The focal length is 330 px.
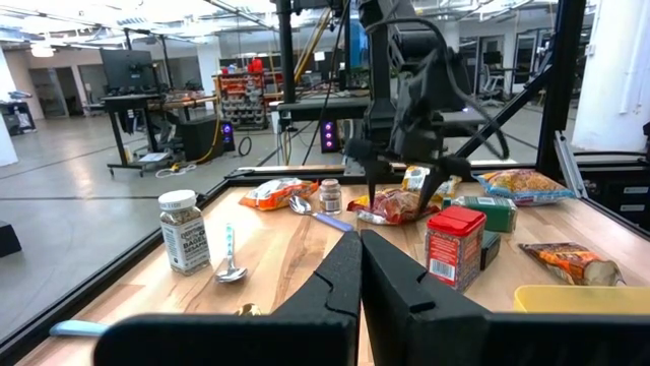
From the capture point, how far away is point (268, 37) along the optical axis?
15.815 feet

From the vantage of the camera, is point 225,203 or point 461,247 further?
point 225,203

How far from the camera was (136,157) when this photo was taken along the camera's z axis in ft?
14.689

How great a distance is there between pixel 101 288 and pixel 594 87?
4.560 metres

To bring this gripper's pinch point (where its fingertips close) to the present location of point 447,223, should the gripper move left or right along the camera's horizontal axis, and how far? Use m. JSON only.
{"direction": "right", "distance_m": 0.122}

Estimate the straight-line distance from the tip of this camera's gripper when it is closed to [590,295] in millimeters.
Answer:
268

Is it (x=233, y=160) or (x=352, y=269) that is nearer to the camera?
(x=352, y=269)

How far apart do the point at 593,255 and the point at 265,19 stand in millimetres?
5102

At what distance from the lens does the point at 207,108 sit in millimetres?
5238

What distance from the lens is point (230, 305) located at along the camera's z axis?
0.380 metres

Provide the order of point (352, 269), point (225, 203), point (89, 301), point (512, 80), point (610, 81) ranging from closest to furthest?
point (352, 269) < point (89, 301) < point (225, 203) < point (610, 81) < point (512, 80)

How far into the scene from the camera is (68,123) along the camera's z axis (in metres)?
5.598

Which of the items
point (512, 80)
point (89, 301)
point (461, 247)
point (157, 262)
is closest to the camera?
point (461, 247)

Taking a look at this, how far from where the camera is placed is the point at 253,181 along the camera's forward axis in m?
0.803

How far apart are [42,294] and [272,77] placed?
3886 mm

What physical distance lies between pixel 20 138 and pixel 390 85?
6886 millimetres

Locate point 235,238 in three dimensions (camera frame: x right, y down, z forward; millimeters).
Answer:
(-153, 86, 543)

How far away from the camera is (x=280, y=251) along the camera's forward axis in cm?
49.3

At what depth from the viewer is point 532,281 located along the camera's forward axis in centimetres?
38.5

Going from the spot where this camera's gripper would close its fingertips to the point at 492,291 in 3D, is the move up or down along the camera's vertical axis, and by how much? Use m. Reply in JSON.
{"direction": "down", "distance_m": 0.101}

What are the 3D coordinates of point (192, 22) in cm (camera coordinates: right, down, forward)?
(-195.5, -235.2, 470.5)

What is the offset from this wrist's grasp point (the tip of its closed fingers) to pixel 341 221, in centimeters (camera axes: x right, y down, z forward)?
(1.4, 4.2, 47.0)

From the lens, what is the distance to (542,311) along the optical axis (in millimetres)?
269

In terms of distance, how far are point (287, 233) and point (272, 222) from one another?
0.057 metres

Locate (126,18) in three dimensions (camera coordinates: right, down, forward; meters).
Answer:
(-2.856, -2.369, 4.609)

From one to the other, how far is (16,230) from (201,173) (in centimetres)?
172.9

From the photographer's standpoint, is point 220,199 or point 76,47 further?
point 76,47
